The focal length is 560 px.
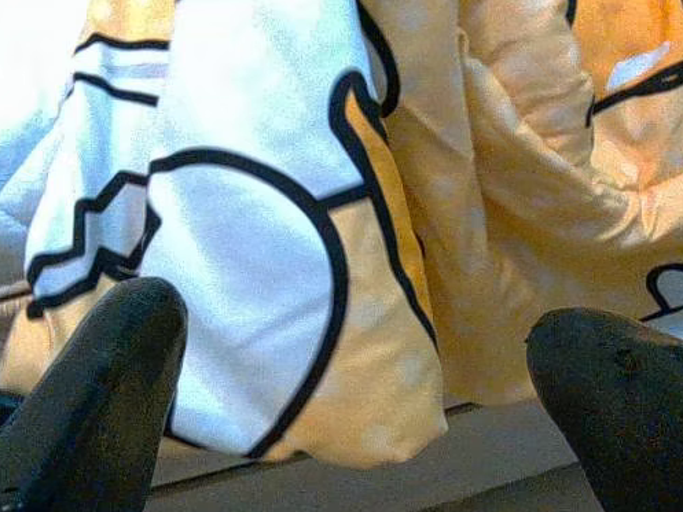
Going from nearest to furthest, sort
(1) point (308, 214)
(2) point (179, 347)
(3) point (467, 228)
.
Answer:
(2) point (179, 347), (1) point (308, 214), (3) point (467, 228)

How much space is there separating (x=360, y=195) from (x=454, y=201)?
8.1 cm

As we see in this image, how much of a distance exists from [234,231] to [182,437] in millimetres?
82

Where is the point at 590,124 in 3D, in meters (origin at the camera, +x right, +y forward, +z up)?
(0.117, 0.269, 0.062)

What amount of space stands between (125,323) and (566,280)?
11.55 inches

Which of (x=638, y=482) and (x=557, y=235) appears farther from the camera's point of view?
(x=557, y=235)

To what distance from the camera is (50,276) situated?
213 millimetres

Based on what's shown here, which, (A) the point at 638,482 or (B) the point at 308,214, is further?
(B) the point at 308,214

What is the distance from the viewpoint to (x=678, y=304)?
1.130 feet

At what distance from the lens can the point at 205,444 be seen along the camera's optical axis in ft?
0.672

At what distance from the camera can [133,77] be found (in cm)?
24.0

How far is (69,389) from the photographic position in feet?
0.218

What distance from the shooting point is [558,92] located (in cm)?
25.5

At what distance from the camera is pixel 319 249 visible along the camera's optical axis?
7.39 inches

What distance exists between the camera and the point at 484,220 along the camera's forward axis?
0.279m

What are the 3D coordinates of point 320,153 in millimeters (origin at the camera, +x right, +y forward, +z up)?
(-7, 188, 34)

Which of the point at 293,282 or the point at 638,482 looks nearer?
the point at 638,482

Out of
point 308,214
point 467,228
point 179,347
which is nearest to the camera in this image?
point 179,347

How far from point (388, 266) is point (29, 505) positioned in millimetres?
147

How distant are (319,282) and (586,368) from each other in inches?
4.39

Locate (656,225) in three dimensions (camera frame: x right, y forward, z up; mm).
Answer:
(160, 288, 15)

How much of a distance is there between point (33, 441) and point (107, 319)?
0.026 m

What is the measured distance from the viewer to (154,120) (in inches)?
9.24
